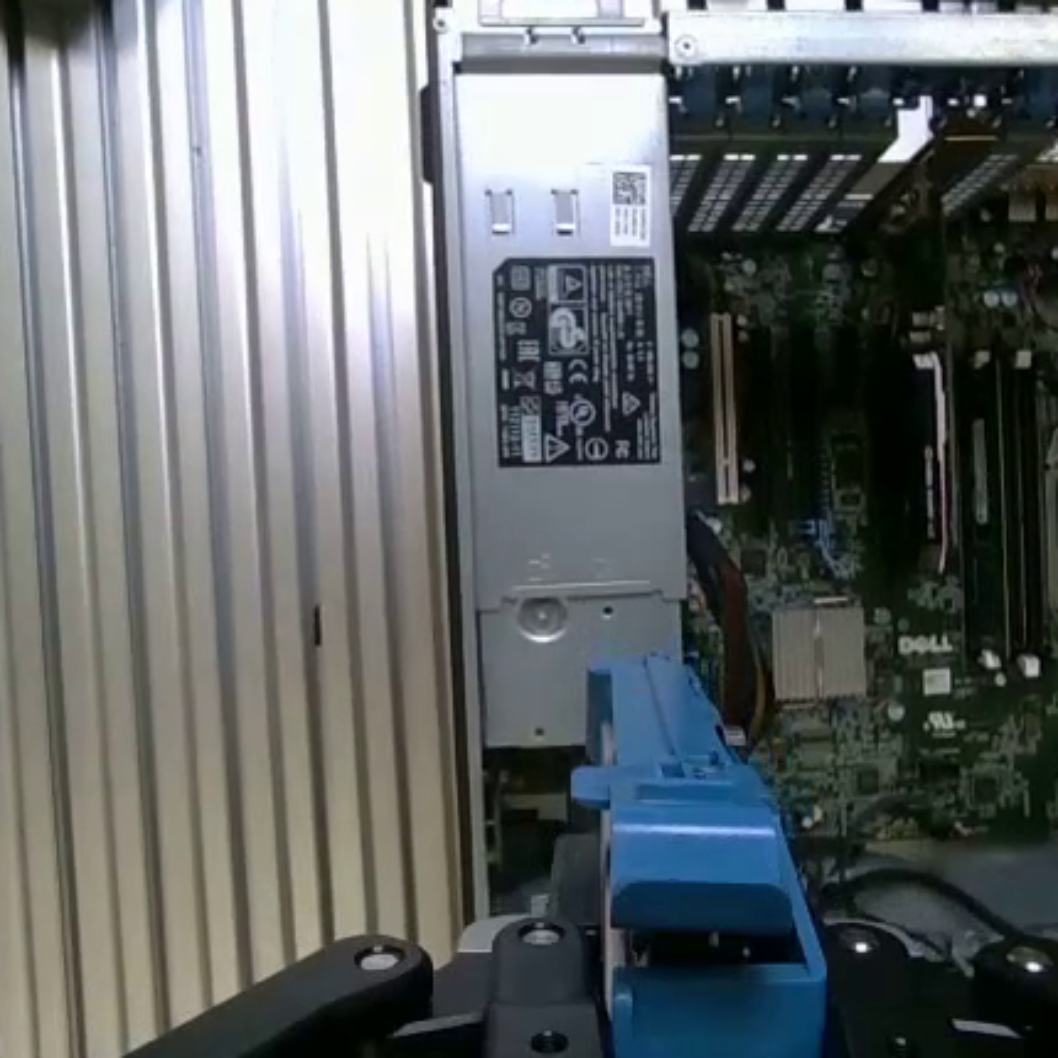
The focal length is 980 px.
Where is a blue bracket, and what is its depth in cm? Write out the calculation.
Pixel: (719, 1037)
Opposite edges: (609, 910), (796, 879)
Apparent size = sqrt((796 - 609)**2 + (910 - 879)**2) = 190 px
Real size ~ 2.2 cm
Depth = focal length * real size / apparent size = 980 * 2.2 / 190 = 11.3 cm
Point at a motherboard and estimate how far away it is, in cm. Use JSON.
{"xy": [980, 483], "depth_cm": 44.9}
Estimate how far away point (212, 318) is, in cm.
46.9
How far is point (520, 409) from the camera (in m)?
0.301
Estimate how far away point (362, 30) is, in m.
0.467
